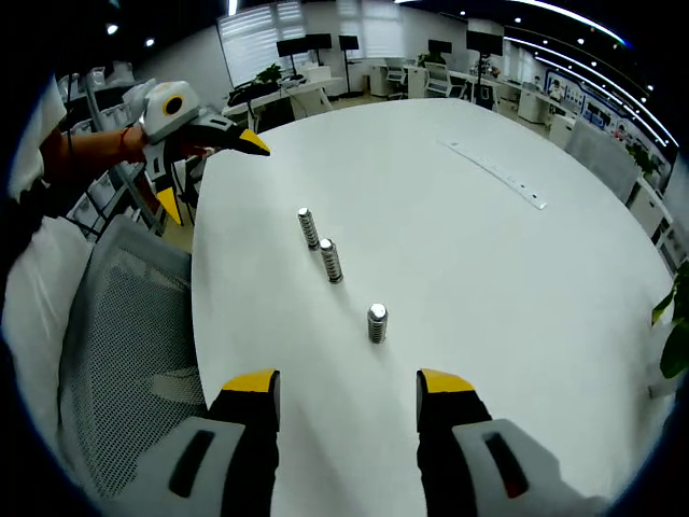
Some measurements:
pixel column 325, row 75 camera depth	169 cm.
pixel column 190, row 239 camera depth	157 cm.
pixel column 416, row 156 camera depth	42 cm.
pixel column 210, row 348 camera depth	22 cm.
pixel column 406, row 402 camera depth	17 cm.
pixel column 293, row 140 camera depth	55 cm.
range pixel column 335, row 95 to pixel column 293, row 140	444 cm.
